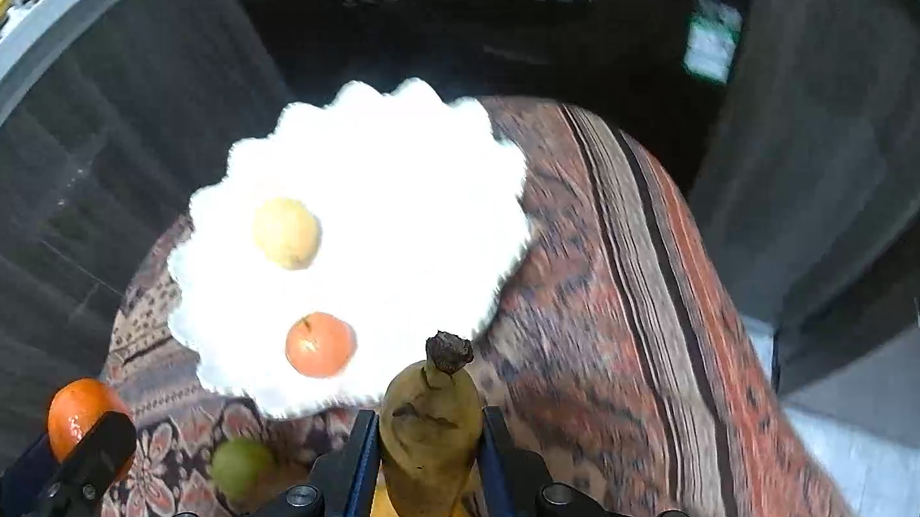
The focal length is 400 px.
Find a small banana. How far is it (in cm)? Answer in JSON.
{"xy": [429, 419], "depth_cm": 9.6}
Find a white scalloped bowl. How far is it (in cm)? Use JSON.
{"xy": [408, 182], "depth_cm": 31.9}
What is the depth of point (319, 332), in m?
0.253
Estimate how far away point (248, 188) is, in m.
0.327
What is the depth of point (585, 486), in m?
0.214
